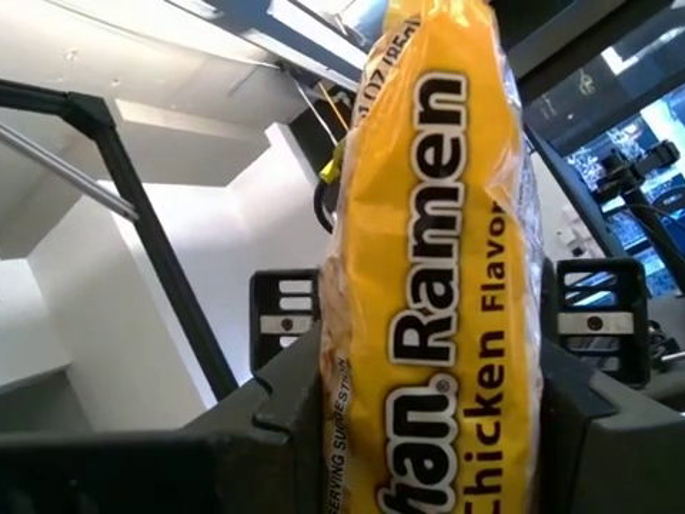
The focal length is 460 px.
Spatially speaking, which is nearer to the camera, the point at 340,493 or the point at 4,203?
the point at 340,493

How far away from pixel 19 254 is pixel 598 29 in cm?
467.6

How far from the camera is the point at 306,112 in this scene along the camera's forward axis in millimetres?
4072

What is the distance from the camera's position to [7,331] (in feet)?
11.266

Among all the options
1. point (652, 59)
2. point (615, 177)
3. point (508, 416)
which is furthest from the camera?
point (652, 59)

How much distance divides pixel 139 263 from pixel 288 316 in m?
3.415

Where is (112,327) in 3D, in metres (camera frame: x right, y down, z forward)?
(-1.682, 0.519, 3.467)

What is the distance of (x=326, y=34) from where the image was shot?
186.5cm

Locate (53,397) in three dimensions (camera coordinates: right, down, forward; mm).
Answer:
(-2202, 1075, 3627)

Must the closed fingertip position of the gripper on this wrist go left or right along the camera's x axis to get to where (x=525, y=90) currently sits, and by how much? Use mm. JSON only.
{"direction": "right", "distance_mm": 1356}

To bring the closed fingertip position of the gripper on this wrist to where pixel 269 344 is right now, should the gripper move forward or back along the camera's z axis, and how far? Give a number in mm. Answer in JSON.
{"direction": "forward", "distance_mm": 119}

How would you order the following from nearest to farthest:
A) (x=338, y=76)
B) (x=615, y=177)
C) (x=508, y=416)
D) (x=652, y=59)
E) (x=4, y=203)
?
(x=508, y=416) → (x=615, y=177) → (x=338, y=76) → (x=652, y=59) → (x=4, y=203)

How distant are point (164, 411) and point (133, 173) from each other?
2.917 m

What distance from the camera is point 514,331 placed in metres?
0.067

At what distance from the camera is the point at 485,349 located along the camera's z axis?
0.220 ft

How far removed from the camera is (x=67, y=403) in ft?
12.054

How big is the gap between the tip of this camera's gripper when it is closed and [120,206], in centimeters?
79.1

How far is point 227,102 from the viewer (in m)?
3.487

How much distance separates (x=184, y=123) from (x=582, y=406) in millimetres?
3638

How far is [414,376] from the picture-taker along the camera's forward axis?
0.068m

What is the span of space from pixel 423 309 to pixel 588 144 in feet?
12.258

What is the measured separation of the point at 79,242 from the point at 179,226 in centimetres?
71.1

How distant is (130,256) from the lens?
10.994ft

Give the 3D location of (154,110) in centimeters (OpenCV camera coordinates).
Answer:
(-126.6, -99.0, 319.1)

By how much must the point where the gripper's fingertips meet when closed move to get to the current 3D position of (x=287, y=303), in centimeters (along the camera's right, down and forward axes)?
(-4.4, 0.5, 13.0)

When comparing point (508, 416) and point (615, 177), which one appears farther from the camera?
point (615, 177)

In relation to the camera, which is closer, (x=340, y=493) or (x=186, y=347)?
(x=340, y=493)
